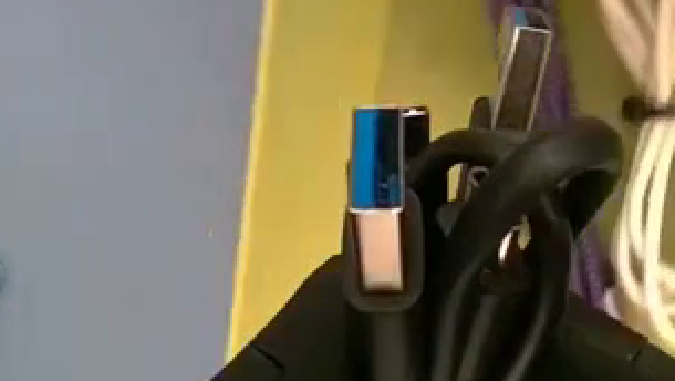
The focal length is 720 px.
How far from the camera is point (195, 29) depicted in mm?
224

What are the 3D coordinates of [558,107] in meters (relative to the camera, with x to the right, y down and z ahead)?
(0.056, -0.021, 0.179)

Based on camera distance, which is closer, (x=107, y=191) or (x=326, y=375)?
(x=326, y=375)

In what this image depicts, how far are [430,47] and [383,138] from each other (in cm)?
12.3

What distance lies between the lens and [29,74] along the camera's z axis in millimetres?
255

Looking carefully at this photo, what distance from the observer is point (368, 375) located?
0.080 metres

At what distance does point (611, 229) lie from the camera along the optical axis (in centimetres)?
18.5

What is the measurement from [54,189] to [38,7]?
6.7 centimetres

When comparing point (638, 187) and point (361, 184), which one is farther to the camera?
point (638, 187)

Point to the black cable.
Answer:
(474, 255)

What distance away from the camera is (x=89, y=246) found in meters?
0.274

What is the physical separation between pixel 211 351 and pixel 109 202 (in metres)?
0.066

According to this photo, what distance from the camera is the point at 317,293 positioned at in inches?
3.44

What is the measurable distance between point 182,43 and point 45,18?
0.176ft

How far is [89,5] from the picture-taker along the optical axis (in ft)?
0.773

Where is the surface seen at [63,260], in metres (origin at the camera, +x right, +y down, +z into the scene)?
(-0.105, 0.027, 0.282)

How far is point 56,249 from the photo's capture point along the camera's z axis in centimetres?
28.1
